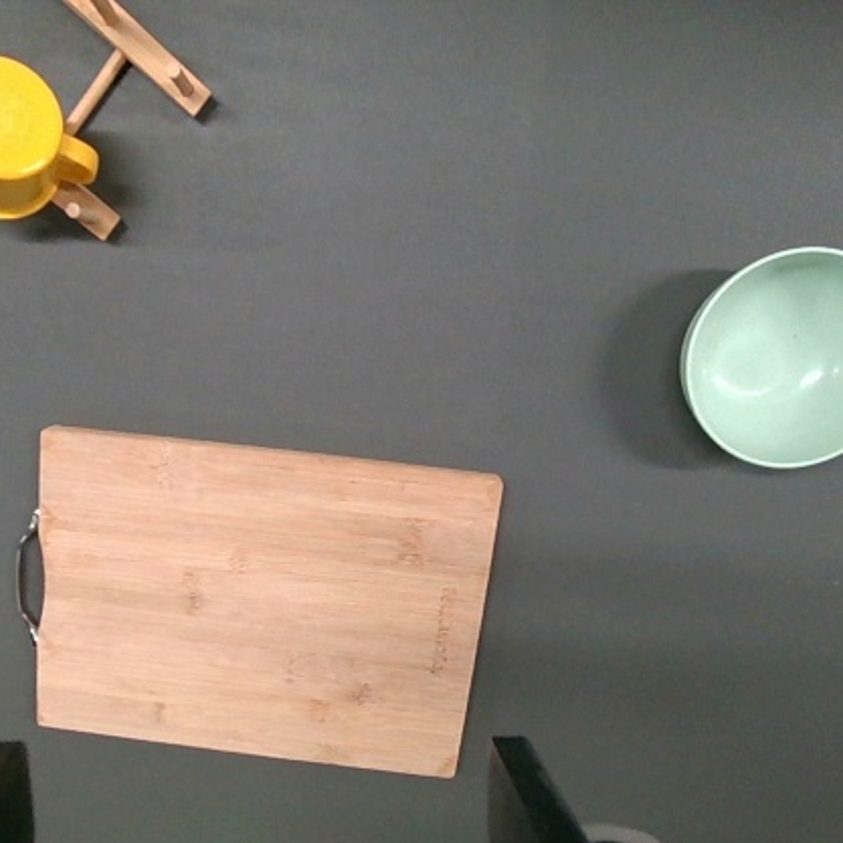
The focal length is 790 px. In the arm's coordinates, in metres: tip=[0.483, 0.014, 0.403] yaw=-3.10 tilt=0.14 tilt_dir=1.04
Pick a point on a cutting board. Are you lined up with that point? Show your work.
Cutting board: pixel (267, 601)
Spot straight below the gripper: (338, 467)
Offset right in the image: about -0.054 m
Offset up in the image: about -0.100 m
Image right, in the arm's axes = (cos(yaw), sin(yaw)) = (cos(-3.10), sin(-3.10)) = (-0.999, -0.042)
Image up, in the arm's axes = (-sin(yaw), cos(yaw)) = (0.042, -0.999)
Move = offset right * image right + offset up * image up = -0.054 * (-0.999, -0.042) + (-0.100) * (0.042, -0.999) = (0.050, 0.102) m
Target = tip + move = (0.483, 0.014) + (0.050, 0.102) = (0.533, 0.116) m
Distance to move = sqrt(0.050^2 + 0.102^2) = 0.114 m
Lined up (within 0.02 m)? 0.114 >= 0.02, so no
